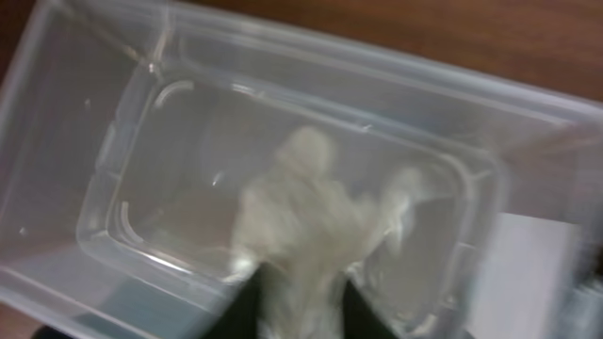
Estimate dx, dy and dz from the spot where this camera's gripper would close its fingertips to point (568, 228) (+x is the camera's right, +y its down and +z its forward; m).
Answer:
(0.126, -0.006, 0.047)

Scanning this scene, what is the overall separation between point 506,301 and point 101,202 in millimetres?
321

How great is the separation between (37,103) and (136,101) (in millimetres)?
88

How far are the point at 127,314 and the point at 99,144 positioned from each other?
150 mm

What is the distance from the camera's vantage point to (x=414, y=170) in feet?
0.804

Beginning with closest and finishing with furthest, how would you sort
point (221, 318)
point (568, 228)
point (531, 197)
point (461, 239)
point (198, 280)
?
point (221, 318), point (568, 228), point (531, 197), point (461, 239), point (198, 280)

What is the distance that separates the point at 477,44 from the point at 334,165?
157 millimetres

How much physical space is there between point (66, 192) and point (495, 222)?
1.102ft

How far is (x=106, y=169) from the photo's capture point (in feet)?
0.919

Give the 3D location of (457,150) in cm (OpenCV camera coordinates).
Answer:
(12.1, -1.6, 23.8)

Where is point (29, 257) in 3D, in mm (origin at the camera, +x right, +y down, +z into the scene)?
(-220, 71, 245)

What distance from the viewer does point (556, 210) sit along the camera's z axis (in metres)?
0.152

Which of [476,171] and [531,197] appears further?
[476,171]

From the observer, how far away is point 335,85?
214 millimetres

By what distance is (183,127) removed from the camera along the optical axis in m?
0.276

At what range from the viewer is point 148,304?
0.861 feet

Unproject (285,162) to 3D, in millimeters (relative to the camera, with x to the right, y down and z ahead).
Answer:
(-14, -7, 259)

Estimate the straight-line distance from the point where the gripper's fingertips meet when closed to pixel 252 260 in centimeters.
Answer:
16.1

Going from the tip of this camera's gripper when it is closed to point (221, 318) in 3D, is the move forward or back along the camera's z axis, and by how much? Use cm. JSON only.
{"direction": "back", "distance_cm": 3.3}

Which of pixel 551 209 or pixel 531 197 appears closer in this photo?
pixel 551 209

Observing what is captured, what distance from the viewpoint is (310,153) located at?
0.844 feet

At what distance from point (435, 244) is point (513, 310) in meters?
0.078

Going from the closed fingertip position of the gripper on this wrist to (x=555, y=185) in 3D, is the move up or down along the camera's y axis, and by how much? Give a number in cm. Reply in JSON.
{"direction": "up", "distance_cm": 2.5}

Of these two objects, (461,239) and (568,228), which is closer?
(568,228)

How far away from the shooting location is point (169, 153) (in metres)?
0.276

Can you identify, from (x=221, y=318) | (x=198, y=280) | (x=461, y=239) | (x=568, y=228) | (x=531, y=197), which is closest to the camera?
(x=221, y=318)

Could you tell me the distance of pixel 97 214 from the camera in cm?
27.8
